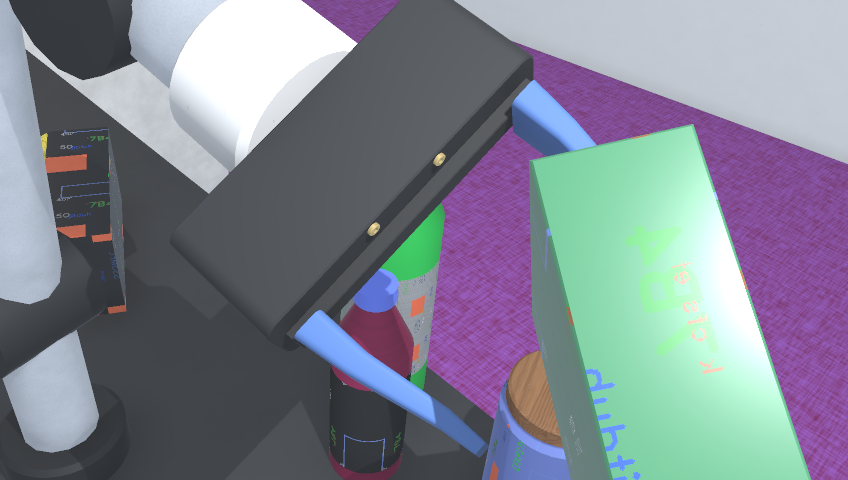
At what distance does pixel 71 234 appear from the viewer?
0.69 metres

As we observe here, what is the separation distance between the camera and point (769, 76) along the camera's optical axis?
8.812ft

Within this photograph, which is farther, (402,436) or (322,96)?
(402,436)

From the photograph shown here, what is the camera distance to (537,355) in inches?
21.93

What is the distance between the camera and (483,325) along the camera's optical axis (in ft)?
6.27

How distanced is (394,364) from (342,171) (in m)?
0.29

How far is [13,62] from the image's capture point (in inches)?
15.78

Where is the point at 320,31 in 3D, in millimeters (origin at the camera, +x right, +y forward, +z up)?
(-38, 289, 76)

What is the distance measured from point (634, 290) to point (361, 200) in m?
0.12

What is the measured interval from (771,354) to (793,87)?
1149mm

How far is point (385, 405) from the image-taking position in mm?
568

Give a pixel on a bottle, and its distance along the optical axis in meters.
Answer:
[358,408], 0.568 meters

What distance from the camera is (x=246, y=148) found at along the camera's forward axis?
0.936 ft

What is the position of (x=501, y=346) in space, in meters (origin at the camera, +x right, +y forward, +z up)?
(0.181, 1.861, -0.249)

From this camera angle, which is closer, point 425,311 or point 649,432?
point 649,432

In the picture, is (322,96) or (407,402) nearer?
(407,402)

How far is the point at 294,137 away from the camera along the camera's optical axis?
0.29 meters
